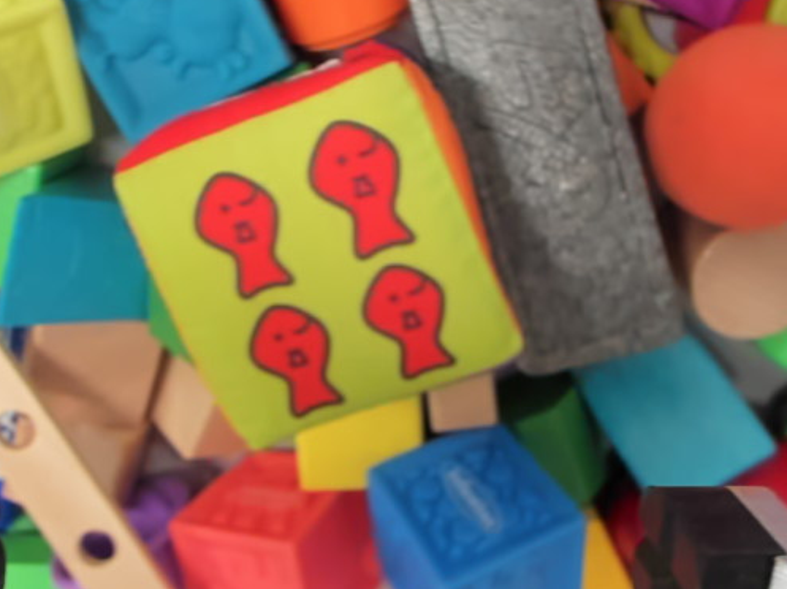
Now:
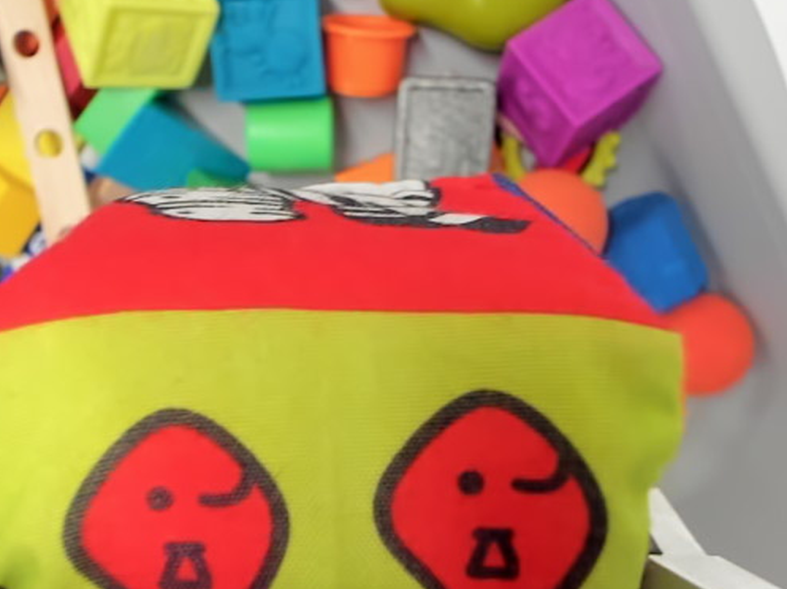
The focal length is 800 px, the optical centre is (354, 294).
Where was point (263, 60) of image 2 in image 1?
[174, 51]
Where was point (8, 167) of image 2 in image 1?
out of view
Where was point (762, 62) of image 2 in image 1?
out of view
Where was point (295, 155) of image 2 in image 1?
hidden
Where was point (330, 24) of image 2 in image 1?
out of view
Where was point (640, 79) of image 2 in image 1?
out of view
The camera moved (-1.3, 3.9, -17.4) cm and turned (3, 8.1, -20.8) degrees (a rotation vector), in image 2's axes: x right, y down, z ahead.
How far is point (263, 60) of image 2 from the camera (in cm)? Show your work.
Same point in image 1: (174, 51)
Lens distortion: small
Corrected for the turn = (174, 51) rotated by (-3, -8.1, 20.8) degrees = (151, 19)
Parallax in x = 151 − 263 = -112 px
Pixels from centre = 151 − 354 = -203 px
Depth = (focal length × move right − pixels from centre × move ahead) ÷ parallax = (800 × (-1.3) − (-203) × (-17.4)) ÷ (-112) = (-1040 − 3532.2) ÷ (-112) = -4572.2 ÷ (-112) = 40.8 cm
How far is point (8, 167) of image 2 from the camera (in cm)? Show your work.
Same point in image 1: out of view, so can't triangulate
Depth ≈ 44.8 cm
